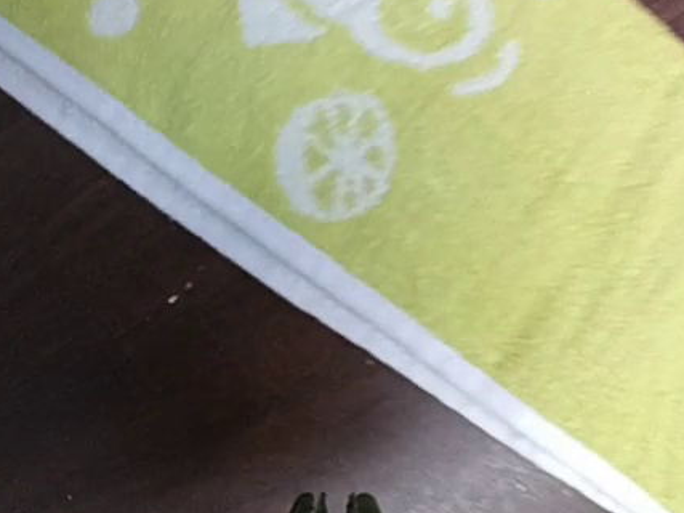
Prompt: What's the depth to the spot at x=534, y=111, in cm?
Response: 13.4cm

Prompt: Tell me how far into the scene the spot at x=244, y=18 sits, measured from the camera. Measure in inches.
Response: 5.2in

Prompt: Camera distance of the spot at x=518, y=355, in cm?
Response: 13.2cm

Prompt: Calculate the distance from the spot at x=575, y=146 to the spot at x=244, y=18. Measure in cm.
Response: 9.5cm

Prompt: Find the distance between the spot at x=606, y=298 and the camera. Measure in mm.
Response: 133mm

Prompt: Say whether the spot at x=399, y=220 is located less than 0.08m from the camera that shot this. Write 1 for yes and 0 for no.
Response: 0

